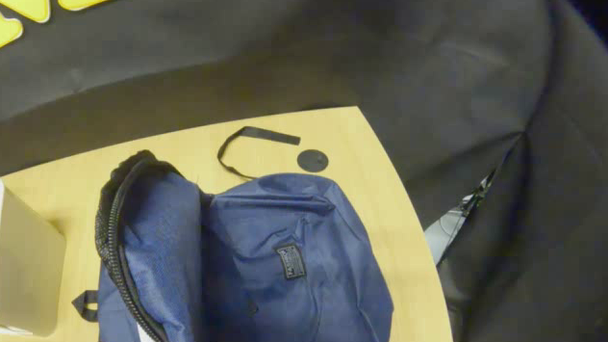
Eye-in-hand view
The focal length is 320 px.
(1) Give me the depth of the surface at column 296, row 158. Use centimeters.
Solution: 56.5
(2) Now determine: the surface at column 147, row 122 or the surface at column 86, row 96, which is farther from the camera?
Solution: surface at column 147, row 122
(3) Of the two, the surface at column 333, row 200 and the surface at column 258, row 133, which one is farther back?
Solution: surface at column 258, row 133
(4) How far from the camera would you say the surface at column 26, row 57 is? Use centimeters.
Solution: 36.3
